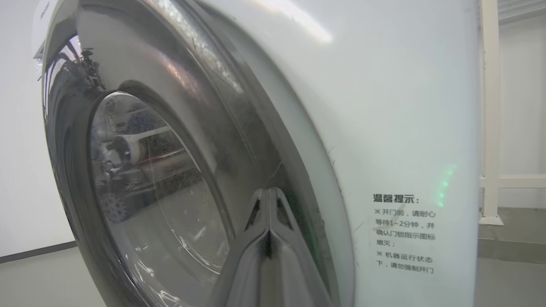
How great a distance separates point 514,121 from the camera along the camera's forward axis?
88.7cm

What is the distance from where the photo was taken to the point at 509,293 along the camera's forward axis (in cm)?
63.6

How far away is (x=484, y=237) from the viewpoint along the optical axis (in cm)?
81.2

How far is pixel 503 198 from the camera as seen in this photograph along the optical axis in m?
0.949

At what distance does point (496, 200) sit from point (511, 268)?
257 mm

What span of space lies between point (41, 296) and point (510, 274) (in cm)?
187.9

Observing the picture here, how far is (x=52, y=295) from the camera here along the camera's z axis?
934mm

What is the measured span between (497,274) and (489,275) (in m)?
0.024

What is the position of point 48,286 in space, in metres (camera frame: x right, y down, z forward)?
(-1.118, 0.656, 1.005)

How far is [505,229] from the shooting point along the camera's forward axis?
830 mm

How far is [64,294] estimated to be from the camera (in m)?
0.936

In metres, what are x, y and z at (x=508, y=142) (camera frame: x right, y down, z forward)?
(0.887, -0.042, 0.903)

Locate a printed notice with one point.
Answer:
(403,232)

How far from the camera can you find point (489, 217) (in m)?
0.901
